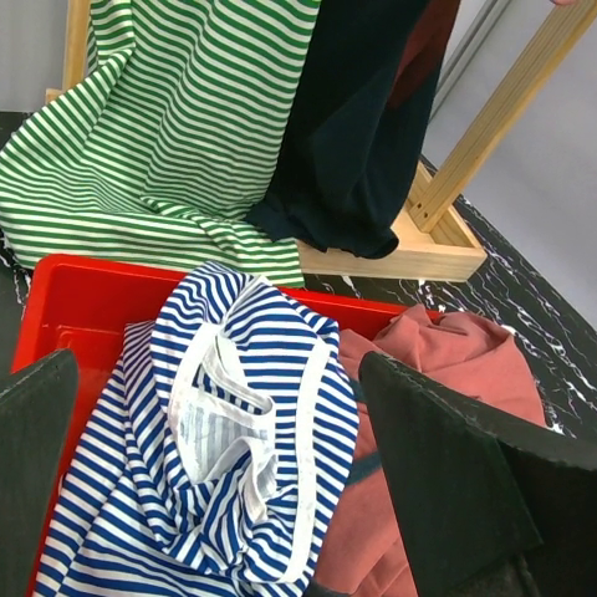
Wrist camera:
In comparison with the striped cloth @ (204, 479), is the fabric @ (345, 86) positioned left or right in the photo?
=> right
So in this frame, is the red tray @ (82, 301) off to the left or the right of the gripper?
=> left
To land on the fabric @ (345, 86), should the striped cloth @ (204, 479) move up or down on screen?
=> up
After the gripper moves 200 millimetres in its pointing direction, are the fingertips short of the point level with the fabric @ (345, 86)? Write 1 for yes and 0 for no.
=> 1
